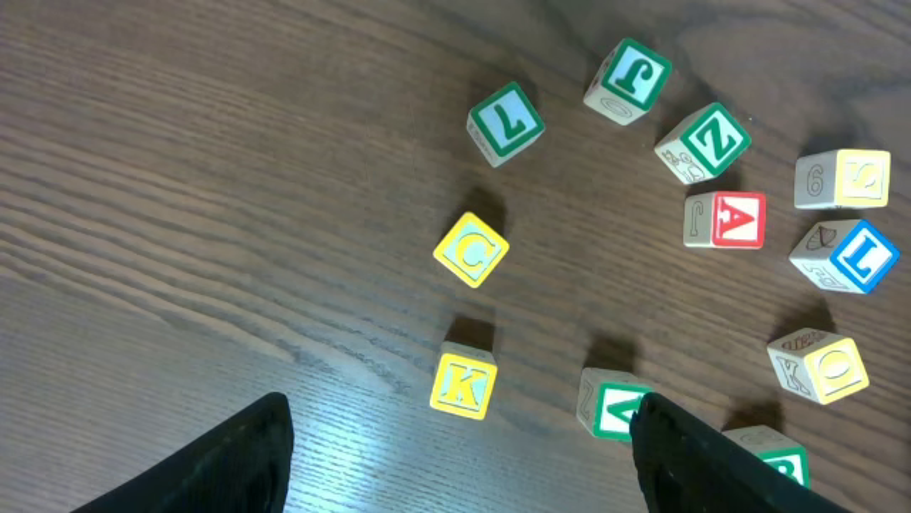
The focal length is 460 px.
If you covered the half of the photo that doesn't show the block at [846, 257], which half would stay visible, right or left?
Right
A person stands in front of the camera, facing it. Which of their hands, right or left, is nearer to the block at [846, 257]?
Left
